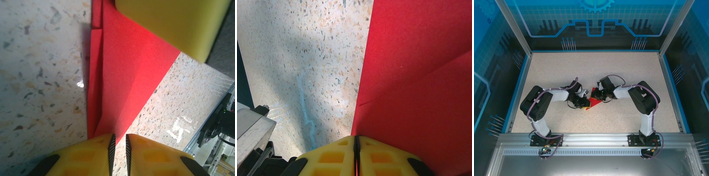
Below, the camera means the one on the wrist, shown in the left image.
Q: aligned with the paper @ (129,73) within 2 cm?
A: no
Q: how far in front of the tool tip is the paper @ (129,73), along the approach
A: Approx. 0.8 cm.
